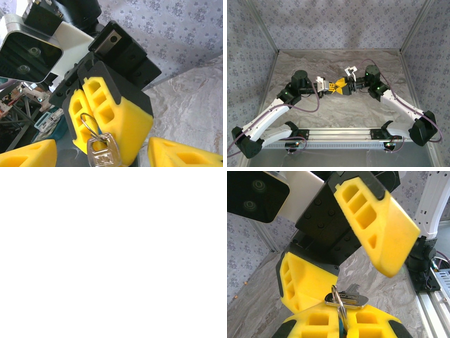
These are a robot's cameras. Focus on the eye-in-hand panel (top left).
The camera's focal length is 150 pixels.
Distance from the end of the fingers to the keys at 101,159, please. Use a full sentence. The separation between the fingertips and the keys at 101,159 measures 0.011 m.
